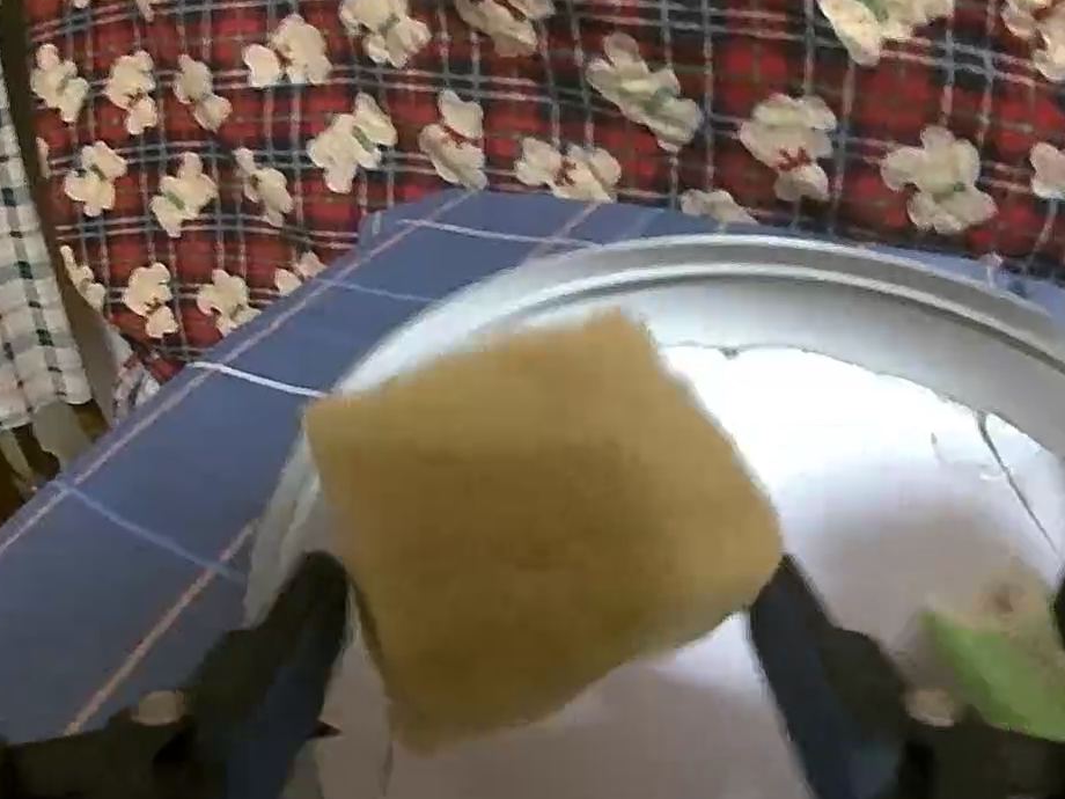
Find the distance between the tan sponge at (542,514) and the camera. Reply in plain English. Estimated at 98 millimetres.
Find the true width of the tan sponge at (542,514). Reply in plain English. Probably around 59 millimetres.
